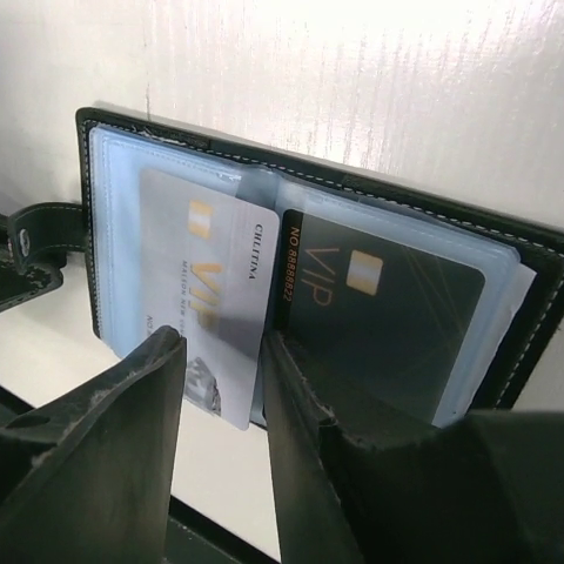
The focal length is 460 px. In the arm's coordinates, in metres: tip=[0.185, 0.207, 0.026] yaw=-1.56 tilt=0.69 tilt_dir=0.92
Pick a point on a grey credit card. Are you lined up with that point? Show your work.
Grey credit card: pixel (205, 270)
Going straight down, the gripper lands at: (232, 338)
Error right in the image: about -0.013 m
Error up in the image: about 0.020 m
Image right, in the arm's axes = (cos(yaw), sin(yaw)) = (cos(-1.56), sin(-1.56)) = (0.011, -1.000)
Image up, in the arm's axes = (-sin(yaw), cos(yaw)) = (1.000, 0.011)
Move = error right * image right + error up * image up = -0.013 * (0.011, -1.000) + 0.020 * (1.000, 0.011) = (0.020, 0.013) m
Target = tip + move = (0.185, 0.207) + (0.020, 0.013) = (0.205, 0.220) m
Length of the move = sqrt(0.020^2 + 0.013^2) = 0.024 m
Lined up (within 0.02 m)? 0.024 >= 0.02, so no
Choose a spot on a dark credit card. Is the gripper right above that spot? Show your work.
Dark credit card: pixel (381, 317)
Going straight down, the gripper lands at: (232, 338)
Error right in the image: about 0.045 m
Error up in the image: about 0.020 m
Image right, in the arm's axes = (cos(yaw), sin(yaw)) = (cos(-1.56), sin(-1.56)) = (0.011, -1.000)
Image up, in the arm's axes = (-sin(yaw), cos(yaw)) = (1.000, 0.011)
Move = error right * image right + error up * image up = 0.045 * (0.011, -1.000) + 0.020 * (1.000, 0.011) = (0.020, -0.045) m
Target = tip + move = (0.185, 0.207) + (0.020, -0.045) = (0.205, 0.162) m
Length of the move = sqrt(0.020^2 + (-0.045)^2) = 0.049 m
Lined up (within 0.02 m)? 0.049 >= 0.02, so no
